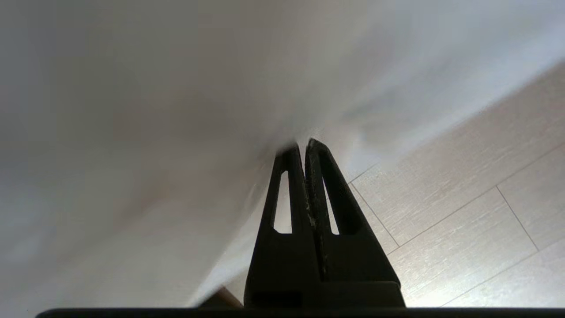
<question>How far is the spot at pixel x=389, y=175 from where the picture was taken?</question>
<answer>62.8 cm.</answer>
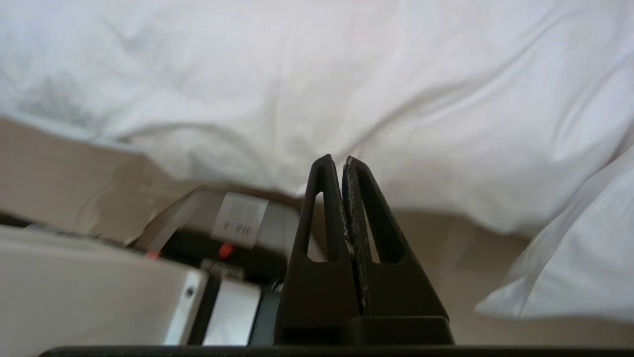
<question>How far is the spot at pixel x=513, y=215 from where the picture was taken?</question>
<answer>37.4 cm.</answer>
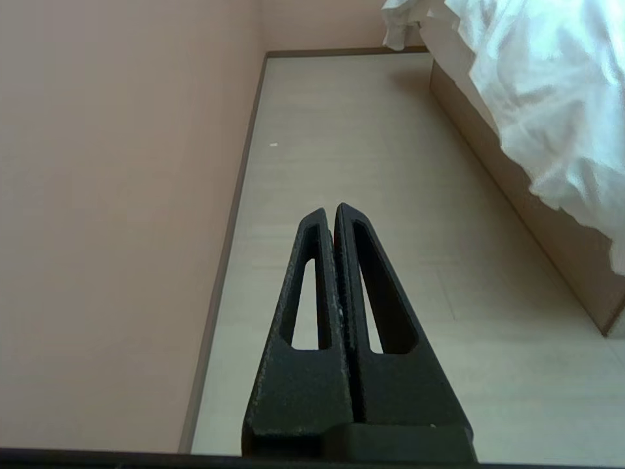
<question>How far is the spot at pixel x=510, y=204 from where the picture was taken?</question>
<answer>137.9 cm.</answer>
